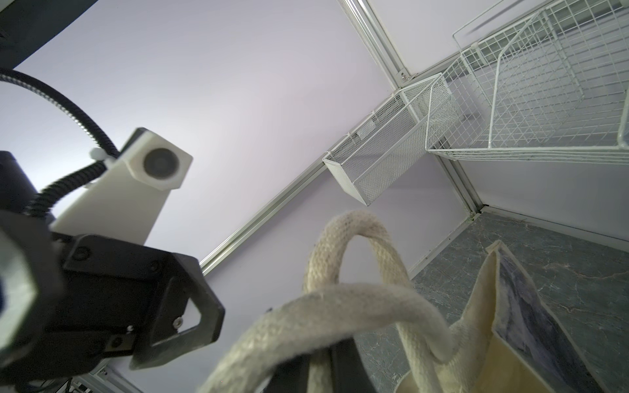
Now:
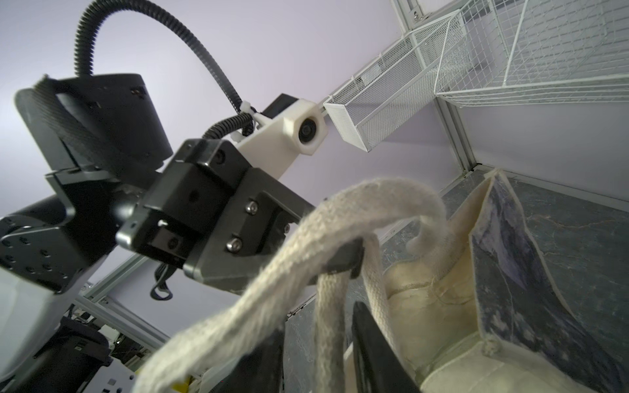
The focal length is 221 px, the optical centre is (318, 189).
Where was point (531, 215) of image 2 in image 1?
[548, 263]
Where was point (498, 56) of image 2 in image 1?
[485, 109]
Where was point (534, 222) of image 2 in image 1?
[553, 272]
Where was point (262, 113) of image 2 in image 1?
moved
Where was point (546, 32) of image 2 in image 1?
[526, 90]
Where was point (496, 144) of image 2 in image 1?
[499, 187]
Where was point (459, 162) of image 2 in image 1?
[465, 205]
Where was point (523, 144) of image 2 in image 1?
[527, 188]
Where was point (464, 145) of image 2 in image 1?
[468, 188]
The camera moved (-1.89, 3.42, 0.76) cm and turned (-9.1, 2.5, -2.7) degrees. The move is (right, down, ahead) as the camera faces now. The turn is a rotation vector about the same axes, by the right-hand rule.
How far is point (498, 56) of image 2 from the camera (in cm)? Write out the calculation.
Match in image 1: (485, 109)
Lens distortion: small, but non-square pixels can throw off triangulation
Estimated depth ≈ 41.7 cm
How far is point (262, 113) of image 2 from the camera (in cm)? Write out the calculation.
Match in image 1: it moved, so can't triangulate
Estimated depth ≈ 18.5 cm
